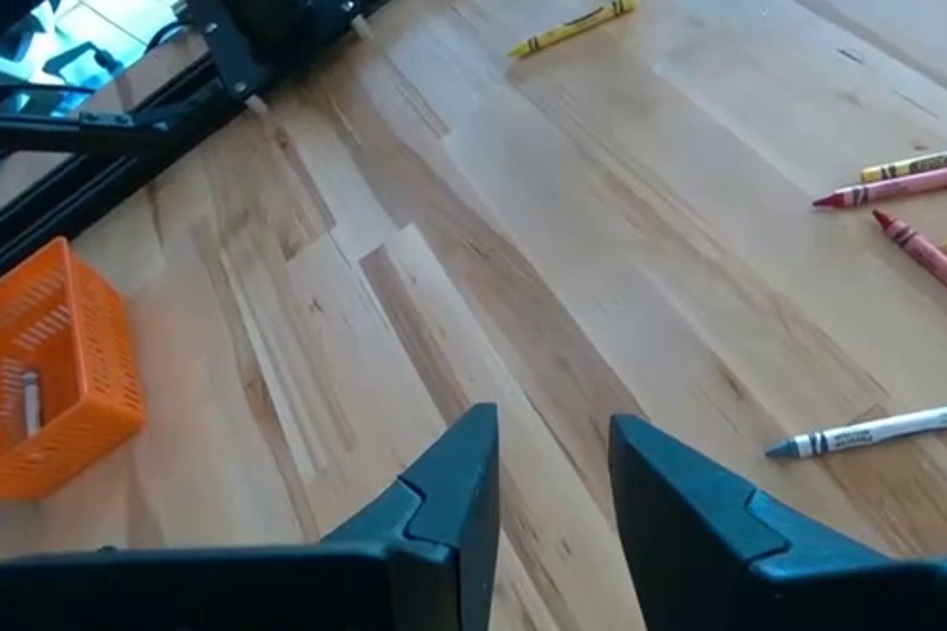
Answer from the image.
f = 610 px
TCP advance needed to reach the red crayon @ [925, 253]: 0.174 metres.
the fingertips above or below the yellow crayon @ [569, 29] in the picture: Below.
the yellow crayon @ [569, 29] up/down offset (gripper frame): 0.102 metres up.
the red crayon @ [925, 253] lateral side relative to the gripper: Right.
